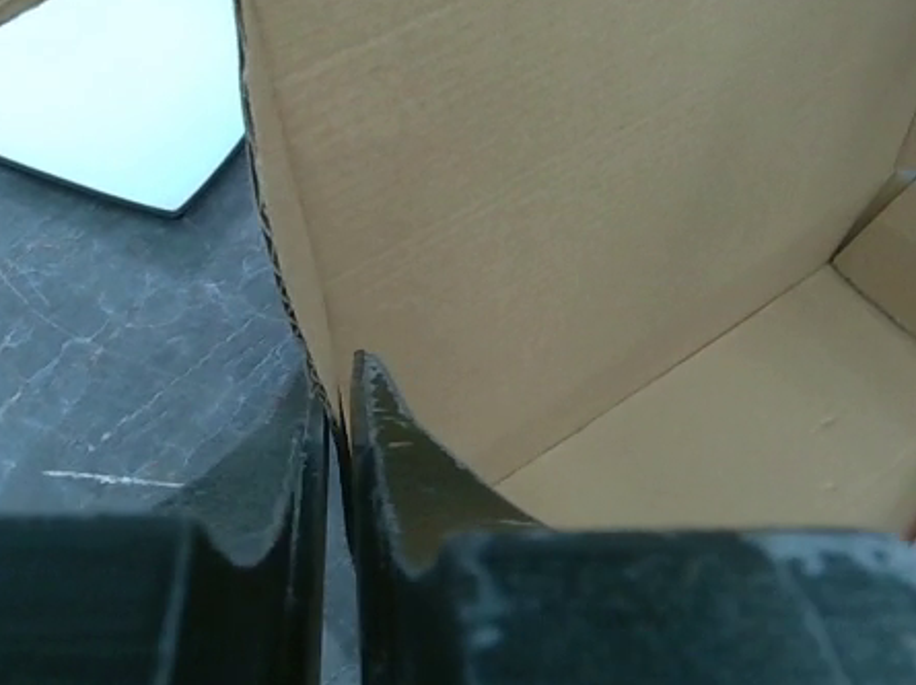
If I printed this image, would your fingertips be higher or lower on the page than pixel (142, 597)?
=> Higher.
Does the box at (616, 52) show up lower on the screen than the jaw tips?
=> No.
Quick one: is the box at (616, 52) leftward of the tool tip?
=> No.
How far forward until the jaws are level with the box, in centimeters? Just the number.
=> 7.2
